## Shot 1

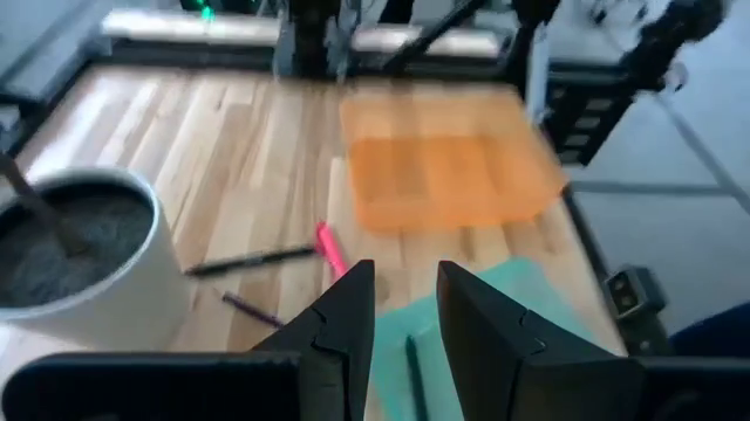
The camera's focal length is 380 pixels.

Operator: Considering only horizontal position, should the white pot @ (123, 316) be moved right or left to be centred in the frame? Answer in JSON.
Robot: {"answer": "right"}
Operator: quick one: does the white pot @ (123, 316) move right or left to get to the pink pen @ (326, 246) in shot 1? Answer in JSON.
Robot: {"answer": "right"}
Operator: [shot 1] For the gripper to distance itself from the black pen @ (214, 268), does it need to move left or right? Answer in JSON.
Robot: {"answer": "right"}
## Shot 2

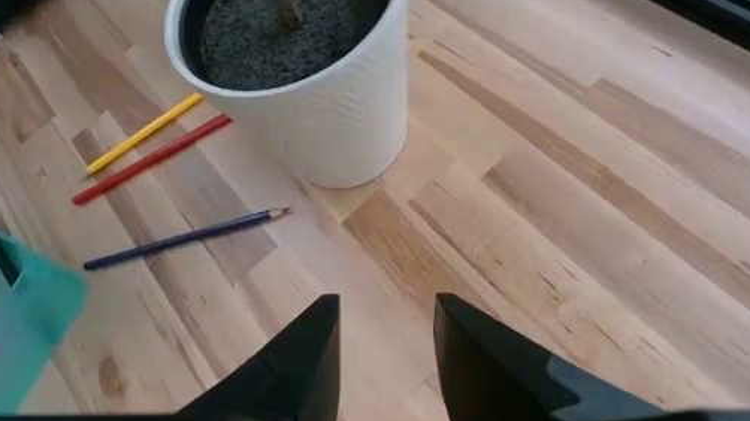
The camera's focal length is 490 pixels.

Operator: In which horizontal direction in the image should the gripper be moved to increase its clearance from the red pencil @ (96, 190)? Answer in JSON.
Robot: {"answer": "right"}
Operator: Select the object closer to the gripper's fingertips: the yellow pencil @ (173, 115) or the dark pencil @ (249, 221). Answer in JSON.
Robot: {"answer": "dark pencil"}
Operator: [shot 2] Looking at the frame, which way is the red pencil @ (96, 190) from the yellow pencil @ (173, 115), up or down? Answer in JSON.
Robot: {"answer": "down"}
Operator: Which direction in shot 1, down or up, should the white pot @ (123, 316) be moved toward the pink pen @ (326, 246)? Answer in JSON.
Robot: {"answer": "up"}
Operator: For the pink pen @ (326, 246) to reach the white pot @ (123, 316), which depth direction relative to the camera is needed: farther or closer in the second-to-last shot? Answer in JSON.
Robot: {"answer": "closer"}
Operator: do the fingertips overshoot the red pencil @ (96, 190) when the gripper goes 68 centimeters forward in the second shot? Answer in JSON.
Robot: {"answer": true}
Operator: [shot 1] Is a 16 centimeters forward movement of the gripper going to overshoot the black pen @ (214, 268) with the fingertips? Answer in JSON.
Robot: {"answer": false}
